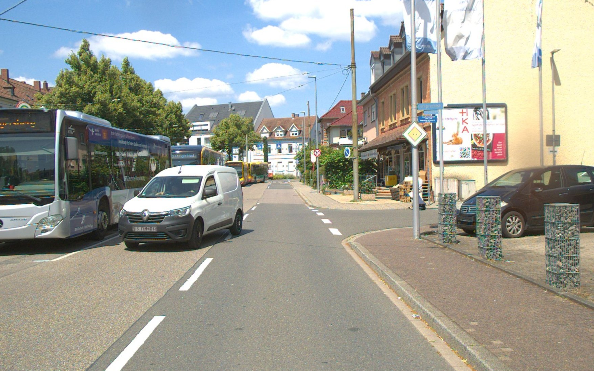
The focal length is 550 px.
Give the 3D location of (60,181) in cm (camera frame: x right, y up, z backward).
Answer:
(-487, 7, -1132)

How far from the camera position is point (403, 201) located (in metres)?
28.4

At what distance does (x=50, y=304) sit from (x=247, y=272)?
3185mm

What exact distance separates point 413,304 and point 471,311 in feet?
3.37

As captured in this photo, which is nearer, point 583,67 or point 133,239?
point 133,239

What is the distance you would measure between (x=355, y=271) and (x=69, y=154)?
6.65 meters

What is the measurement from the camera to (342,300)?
6.98 meters

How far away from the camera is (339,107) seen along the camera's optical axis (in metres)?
79.4

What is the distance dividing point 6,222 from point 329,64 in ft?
64.5

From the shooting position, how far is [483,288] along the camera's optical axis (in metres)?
7.04

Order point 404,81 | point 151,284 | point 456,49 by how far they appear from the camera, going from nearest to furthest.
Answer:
1. point 151,284
2. point 456,49
3. point 404,81

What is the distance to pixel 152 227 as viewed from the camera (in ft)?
38.3

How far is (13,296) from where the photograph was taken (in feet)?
23.7

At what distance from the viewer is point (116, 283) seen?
8004mm

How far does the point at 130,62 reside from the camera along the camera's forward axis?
218 ft

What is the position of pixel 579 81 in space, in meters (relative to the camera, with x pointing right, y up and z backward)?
(14.41, 5.04, -27.94)

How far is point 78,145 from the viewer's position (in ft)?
38.4

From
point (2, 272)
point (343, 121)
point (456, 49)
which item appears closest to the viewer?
point (2, 272)

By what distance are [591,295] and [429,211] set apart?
51.4 ft

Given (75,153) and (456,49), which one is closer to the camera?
(75,153)

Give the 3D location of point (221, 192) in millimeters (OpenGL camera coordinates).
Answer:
(-1855, -170, -13536)

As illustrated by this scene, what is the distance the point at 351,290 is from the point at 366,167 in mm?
34075

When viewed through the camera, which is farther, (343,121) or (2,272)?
(343,121)
